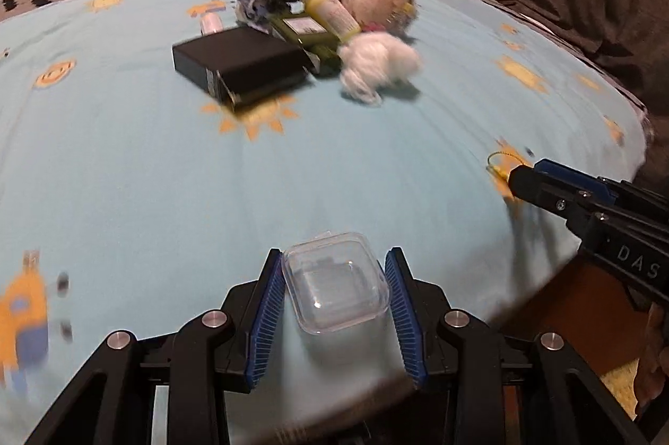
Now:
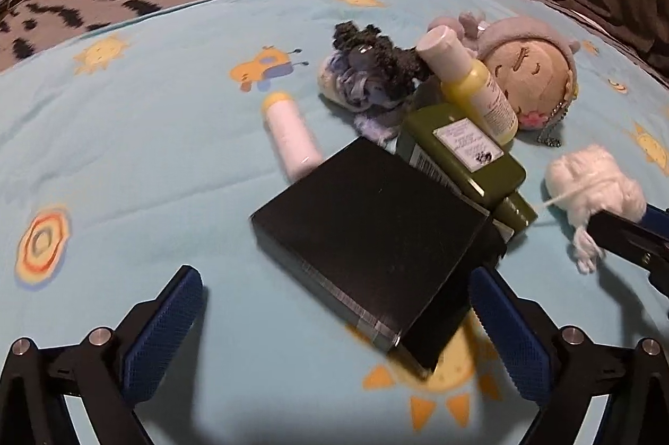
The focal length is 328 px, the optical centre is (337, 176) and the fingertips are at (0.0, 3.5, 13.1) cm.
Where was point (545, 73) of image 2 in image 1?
out of view
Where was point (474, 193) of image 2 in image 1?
[296, 42]
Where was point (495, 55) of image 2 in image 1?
out of view
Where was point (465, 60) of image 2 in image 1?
out of view
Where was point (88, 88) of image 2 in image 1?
[94, 17]
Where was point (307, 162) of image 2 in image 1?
[214, 31]
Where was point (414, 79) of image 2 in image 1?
[287, 2]
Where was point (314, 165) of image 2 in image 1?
[216, 32]
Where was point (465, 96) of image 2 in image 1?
[313, 7]
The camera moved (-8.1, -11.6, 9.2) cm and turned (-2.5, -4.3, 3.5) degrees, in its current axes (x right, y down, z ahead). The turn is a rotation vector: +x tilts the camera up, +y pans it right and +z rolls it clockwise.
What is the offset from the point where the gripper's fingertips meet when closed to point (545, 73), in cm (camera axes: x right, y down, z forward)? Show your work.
In image 1: out of view, so can't triangulate
Depth ≈ 16.2 cm
Right of the camera ≈ 12.6 cm
Down from the camera ≈ -6.2 cm
From the fingertips = (right, down, depth) - fingertips = (12.6, -6.2, 16.2) - (0.0, 3.5, 13.1) = (12.6, -9.7, 3.1) cm
Would closing now pinch that exact spot? no
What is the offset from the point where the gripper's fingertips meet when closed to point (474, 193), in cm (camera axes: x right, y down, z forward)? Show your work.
In image 1: (296, 42)
Lens distortion: too large to triangulate
Depth ≈ 13.5 cm
Right of the camera ≈ 6.0 cm
Down from the camera ≈ 0.7 cm
From the fingertips = (right, down, depth) - fingertips = (6.0, 0.7, 13.5) - (0.0, 3.5, 13.1) = (6.0, -2.8, 0.4) cm
Would closing now pinch that exact spot? no
